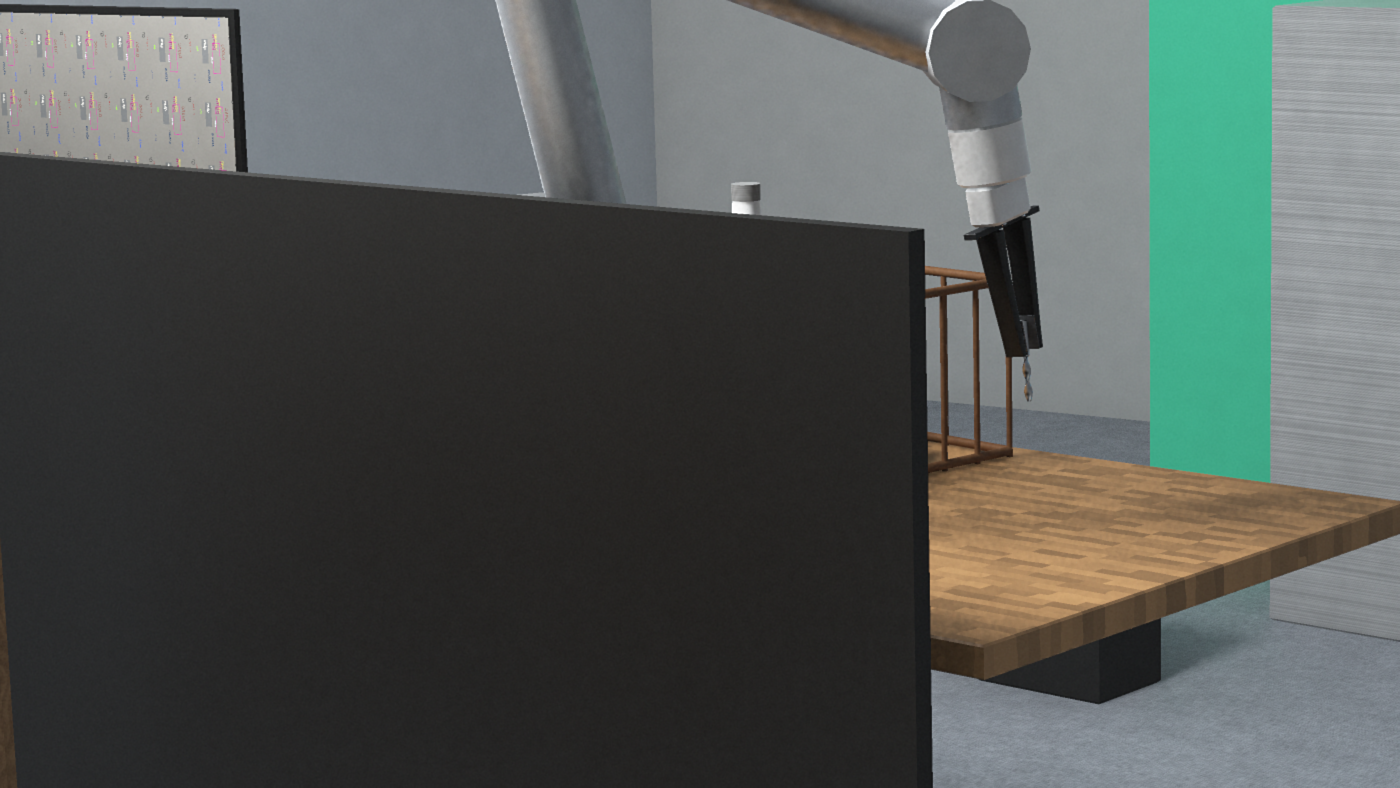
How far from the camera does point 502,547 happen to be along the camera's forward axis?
2.82m

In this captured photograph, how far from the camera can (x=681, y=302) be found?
8.603 ft

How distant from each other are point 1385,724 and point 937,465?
148.9cm

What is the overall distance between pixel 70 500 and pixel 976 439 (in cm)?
93.7

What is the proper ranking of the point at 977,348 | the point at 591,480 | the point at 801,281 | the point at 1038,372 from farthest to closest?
the point at 1038,372 → the point at 977,348 → the point at 591,480 → the point at 801,281

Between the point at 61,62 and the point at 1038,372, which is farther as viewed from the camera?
the point at 1038,372

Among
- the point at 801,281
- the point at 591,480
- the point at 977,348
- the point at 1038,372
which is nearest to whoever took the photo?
the point at 801,281

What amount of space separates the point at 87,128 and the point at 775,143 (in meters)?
3.87

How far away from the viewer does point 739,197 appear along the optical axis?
3.25 meters

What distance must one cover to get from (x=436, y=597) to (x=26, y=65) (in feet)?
3.17

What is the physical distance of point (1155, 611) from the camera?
2.77 meters

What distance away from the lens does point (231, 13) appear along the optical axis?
3.29 meters

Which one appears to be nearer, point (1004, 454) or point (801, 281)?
point (801, 281)

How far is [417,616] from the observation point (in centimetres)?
290.8

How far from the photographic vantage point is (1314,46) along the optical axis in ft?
16.03

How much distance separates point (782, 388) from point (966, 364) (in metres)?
4.50

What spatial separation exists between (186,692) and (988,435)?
12.118ft

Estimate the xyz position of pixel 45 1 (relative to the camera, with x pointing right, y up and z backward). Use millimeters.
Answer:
(-1205, 723, -5840)

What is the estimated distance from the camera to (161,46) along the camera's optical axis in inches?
132.32

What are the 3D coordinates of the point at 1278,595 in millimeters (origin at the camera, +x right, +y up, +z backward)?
(927, -323, -5081)

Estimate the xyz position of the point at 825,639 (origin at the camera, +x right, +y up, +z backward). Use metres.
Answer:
(0.102, -0.199, -2.570)

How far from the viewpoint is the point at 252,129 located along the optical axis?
248.59 inches

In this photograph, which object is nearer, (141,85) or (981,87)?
(981,87)
